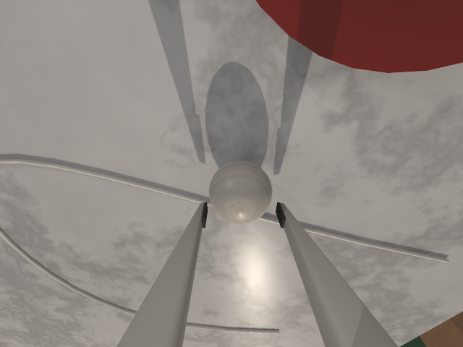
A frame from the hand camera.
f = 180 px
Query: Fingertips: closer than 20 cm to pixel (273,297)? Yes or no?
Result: yes
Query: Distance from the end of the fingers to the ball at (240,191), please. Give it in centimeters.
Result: 3.3 cm
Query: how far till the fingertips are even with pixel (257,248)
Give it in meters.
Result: 0.012 m
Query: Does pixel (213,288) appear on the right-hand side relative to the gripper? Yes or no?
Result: no
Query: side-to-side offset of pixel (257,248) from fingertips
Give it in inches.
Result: 0.7 in to the right
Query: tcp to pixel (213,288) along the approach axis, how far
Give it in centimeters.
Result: 1.3 cm
